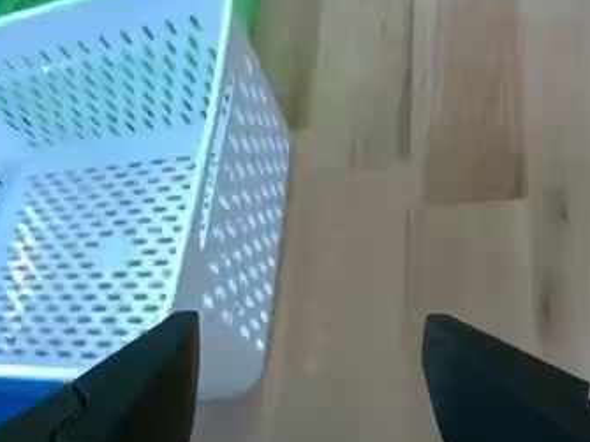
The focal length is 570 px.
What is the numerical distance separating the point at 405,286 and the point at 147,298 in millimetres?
114

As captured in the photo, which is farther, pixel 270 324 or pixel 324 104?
pixel 324 104

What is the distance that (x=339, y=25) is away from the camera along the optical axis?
0.288m

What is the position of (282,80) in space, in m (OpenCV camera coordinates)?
(-0.007, -0.069, 0.285)

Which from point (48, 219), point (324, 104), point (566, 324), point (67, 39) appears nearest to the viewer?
point (566, 324)

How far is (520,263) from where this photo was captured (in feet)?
0.675

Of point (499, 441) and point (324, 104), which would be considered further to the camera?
point (324, 104)

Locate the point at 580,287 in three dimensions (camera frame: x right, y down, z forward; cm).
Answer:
(9.5, 2.3, 19.5)

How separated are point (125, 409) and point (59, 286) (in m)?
0.228

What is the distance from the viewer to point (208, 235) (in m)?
0.167

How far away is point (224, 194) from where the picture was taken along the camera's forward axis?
18.0 centimetres

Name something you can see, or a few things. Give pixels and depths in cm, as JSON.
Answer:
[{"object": "white perforated basket", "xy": [32, 217], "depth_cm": 30.2}]

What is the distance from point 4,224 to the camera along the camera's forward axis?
0.306 metres

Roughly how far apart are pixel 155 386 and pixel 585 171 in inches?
7.42

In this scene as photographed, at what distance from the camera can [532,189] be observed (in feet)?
0.709

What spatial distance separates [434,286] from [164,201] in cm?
13.3

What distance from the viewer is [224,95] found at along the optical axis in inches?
7.03

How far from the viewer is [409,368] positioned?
202 millimetres
